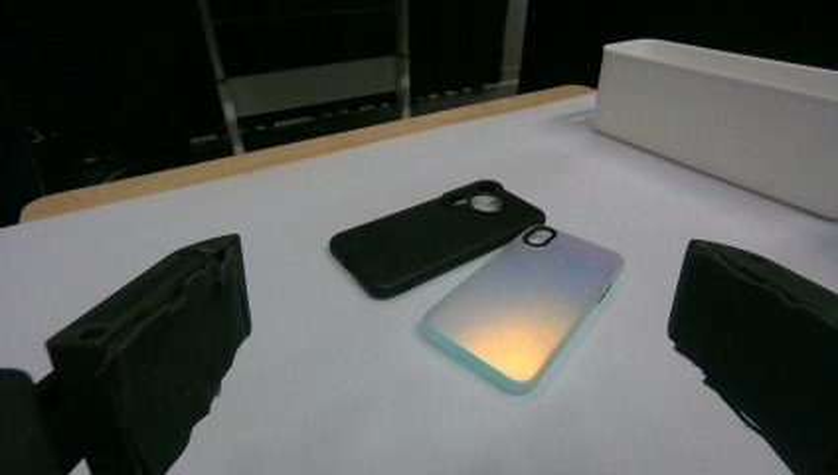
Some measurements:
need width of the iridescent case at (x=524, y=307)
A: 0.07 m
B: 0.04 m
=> A
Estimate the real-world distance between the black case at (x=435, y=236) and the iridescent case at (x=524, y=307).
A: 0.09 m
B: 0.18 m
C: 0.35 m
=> A
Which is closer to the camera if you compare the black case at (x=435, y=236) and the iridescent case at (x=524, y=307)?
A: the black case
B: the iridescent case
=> B
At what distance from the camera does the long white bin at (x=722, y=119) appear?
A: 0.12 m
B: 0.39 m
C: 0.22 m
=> B
